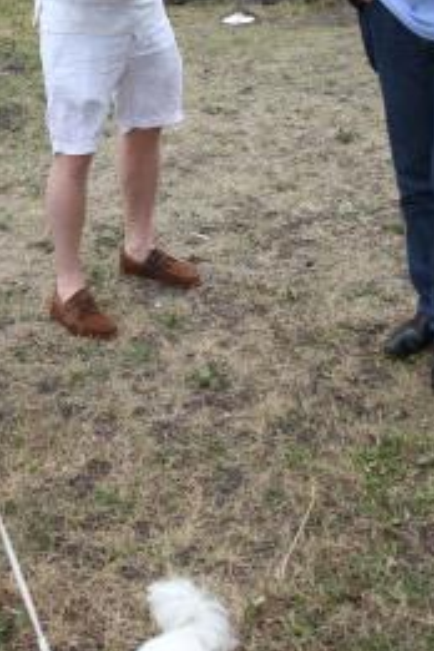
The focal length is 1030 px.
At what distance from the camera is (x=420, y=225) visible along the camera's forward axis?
3.15 meters

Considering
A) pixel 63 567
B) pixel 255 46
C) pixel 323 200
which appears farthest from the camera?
pixel 255 46

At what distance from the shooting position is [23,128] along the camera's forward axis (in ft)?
18.1

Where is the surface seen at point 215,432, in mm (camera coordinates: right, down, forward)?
(-7, 296, 3041)

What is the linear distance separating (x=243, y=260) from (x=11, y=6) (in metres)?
5.47

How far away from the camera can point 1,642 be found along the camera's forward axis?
2.37 m

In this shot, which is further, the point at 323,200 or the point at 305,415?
the point at 323,200

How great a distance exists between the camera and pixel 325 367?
3.32 metres

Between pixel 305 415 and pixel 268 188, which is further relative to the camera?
pixel 268 188

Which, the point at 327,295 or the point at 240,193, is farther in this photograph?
the point at 240,193

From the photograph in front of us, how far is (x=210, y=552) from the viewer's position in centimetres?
261

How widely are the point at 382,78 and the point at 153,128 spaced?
81 cm

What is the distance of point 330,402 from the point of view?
3154 mm

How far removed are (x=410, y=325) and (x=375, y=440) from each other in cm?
52

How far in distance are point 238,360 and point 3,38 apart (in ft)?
16.3

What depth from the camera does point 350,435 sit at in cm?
300

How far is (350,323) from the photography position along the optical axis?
356 centimetres

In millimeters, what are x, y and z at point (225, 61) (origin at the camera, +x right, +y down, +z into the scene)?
(64, -1748, 6710)

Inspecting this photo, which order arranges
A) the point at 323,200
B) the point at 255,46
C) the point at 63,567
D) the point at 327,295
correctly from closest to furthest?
the point at 63,567 < the point at 327,295 < the point at 323,200 < the point at 255,46

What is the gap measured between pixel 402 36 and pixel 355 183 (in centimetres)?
188

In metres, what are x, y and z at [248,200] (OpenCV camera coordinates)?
(0.14, -0.55, 4.55)

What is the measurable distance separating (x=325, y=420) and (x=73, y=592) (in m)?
0.94

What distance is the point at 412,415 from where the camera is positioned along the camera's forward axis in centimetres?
307
